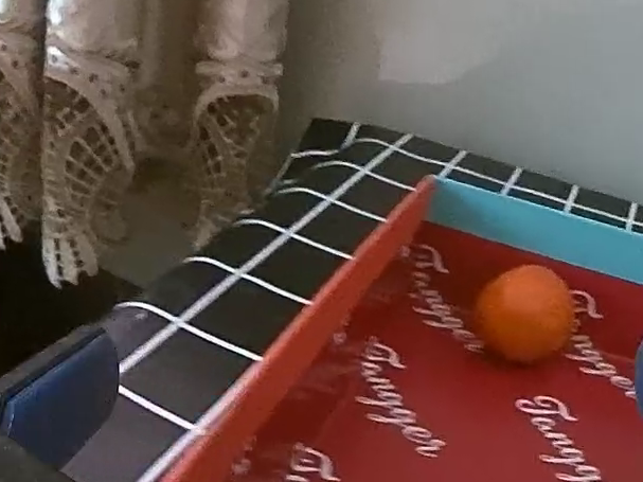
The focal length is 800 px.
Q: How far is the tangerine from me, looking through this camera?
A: 0.294 m
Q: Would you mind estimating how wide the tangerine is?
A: 0.041 m
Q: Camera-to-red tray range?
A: 0.248 m
